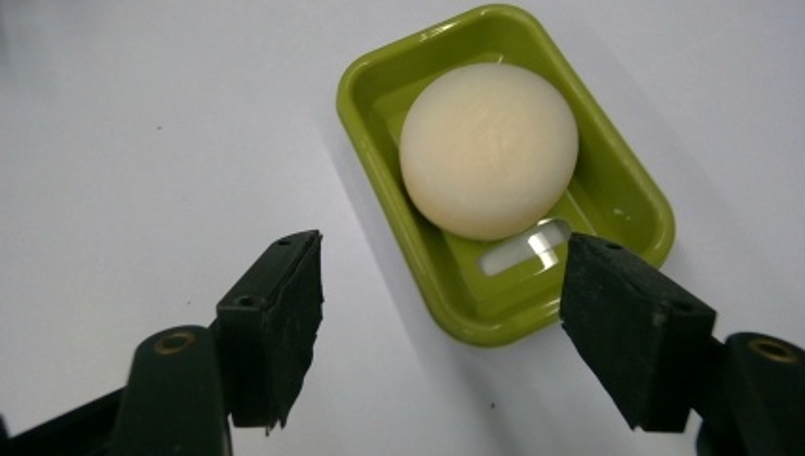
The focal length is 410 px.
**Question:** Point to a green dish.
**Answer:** column 635, row 194

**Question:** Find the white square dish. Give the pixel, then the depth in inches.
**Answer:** I don't see the white square dish anywhere in the frame.

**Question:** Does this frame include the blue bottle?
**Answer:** No

